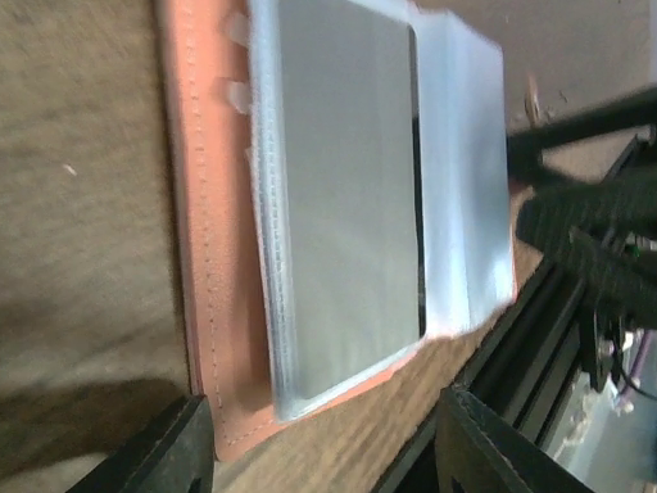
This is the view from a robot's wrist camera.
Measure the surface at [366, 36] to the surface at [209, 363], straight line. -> As the crow flies, the surface at [366, 36] to the surface at [209, 363] is 0.082 m.
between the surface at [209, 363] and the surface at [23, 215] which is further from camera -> Between the surface at [209, 363] and the surface at [23, 215], the object deeper in the scene is the surface at [209, 363].
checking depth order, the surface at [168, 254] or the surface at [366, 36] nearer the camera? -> Depth-wise, of the surface at [168, 254] and the surface at [366, 36], the nearer is the surface at [168, 254].
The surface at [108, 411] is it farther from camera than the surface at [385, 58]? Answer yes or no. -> No
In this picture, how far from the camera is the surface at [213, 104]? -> The image puts the surface at [213, 104] at a depth of 0.094 m.
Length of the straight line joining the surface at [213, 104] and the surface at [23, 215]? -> The 3D distance between the surface at [213, 104] and the surface at [23, 215] comes to 0.039 m.
